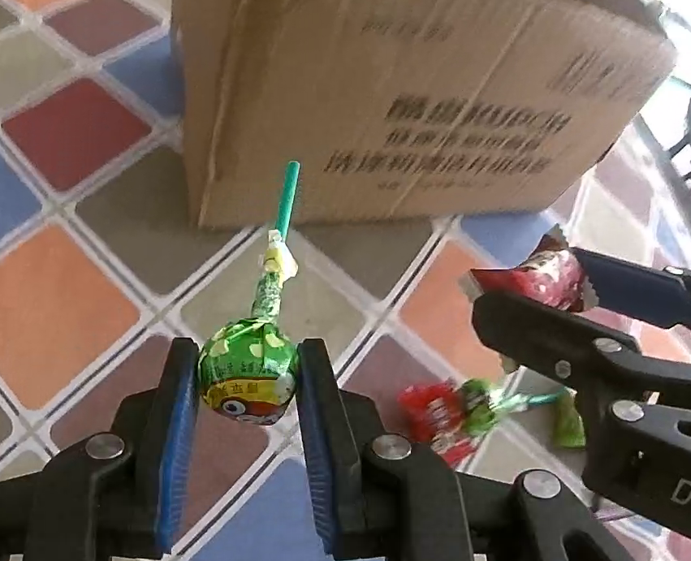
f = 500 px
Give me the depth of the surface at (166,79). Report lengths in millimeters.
271 mm.
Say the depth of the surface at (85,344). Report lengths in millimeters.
188 mm.
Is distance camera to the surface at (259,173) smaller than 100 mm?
Nope.
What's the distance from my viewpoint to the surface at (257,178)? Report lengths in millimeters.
200 mm.
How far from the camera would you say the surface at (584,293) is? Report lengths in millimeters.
180 mm.
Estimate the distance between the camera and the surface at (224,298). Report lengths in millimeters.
220 mm.
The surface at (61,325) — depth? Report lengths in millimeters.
187 mm.
